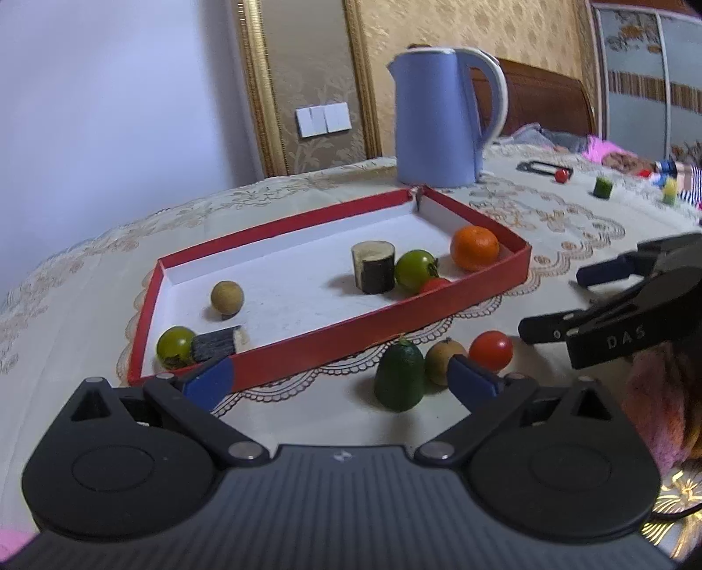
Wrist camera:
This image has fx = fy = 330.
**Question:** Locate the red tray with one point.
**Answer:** [307, 351]

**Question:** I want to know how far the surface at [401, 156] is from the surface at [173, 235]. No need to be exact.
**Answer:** 0.39 meters

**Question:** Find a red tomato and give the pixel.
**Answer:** [490, 351]

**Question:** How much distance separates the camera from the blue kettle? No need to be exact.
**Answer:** 0.44 meters

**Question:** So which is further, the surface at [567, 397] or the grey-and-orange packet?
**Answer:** The camera can't see the grey-and-orange packet from here.

